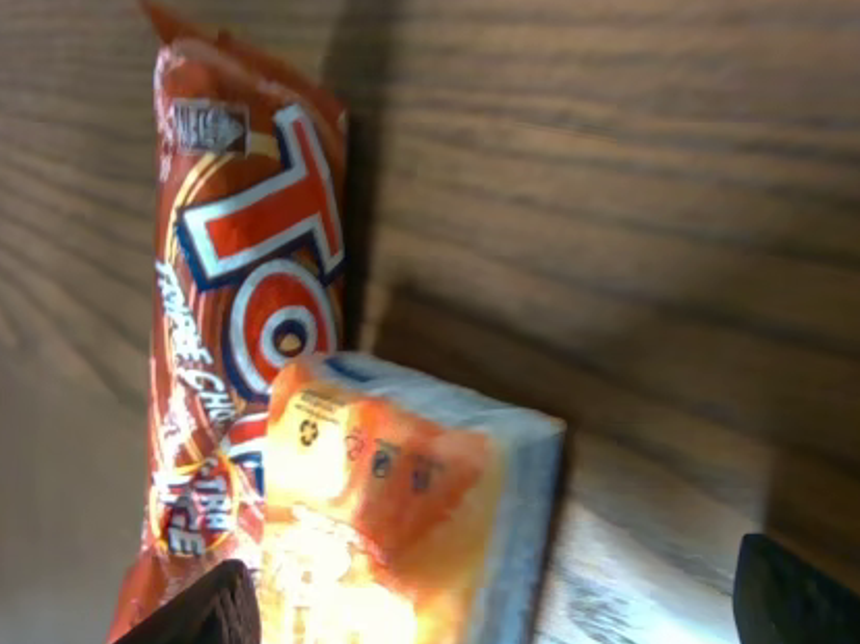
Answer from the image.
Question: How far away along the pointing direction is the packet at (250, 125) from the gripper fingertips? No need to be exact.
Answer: 5 cm

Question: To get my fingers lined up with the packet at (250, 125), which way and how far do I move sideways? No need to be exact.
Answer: left by 4 cm

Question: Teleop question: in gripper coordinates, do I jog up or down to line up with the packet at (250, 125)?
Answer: up

